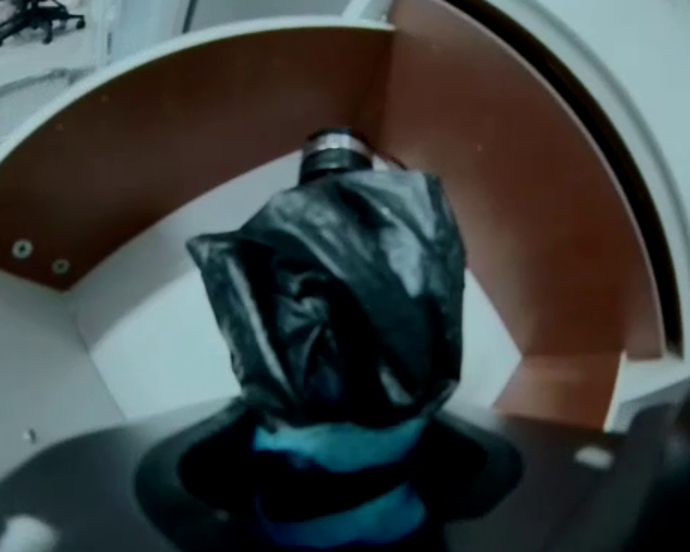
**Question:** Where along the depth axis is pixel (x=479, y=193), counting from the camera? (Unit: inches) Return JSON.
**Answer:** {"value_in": 5.6}

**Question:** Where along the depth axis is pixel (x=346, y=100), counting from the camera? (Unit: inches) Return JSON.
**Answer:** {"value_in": 5.8}

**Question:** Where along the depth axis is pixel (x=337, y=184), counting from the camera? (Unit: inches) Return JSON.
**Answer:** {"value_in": 3.2}

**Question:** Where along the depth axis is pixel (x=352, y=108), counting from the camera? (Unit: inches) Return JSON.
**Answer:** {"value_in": 6.3}

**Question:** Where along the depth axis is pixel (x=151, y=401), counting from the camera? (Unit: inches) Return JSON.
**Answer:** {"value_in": 3.7}

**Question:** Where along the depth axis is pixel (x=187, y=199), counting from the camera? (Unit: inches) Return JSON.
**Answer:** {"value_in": 5.0}

